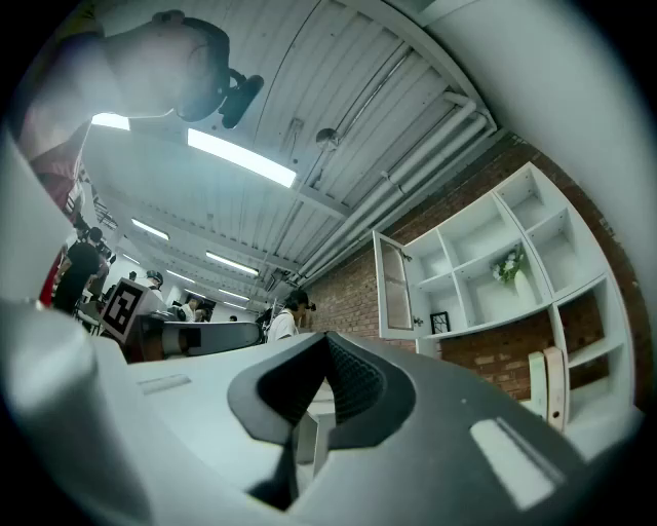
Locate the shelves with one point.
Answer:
(494, 257)

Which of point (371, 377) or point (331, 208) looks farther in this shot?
point (331, 208)

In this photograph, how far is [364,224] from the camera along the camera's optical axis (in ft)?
5.761

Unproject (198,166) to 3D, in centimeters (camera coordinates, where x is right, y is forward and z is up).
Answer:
(-176.0, 153.5, 123.6)

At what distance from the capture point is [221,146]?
3.439ft

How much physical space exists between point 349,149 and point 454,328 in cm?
177.3

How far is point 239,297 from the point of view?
13.608 ft

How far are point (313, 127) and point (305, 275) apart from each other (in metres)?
2.422

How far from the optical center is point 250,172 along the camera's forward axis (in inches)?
51.28

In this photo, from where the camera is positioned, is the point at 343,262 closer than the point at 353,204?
No

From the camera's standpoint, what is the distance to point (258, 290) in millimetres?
4155

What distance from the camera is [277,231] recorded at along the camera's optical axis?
8.434 feet

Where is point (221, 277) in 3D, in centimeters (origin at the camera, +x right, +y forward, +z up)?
(-313.0, 394.5, -55.3)

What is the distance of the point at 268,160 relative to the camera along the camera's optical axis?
1.203 meters

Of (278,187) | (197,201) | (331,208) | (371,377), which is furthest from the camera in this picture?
(197,201)

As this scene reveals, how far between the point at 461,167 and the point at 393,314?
144.7 cm

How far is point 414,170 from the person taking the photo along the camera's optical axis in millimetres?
1182

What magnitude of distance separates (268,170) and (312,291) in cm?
240.5
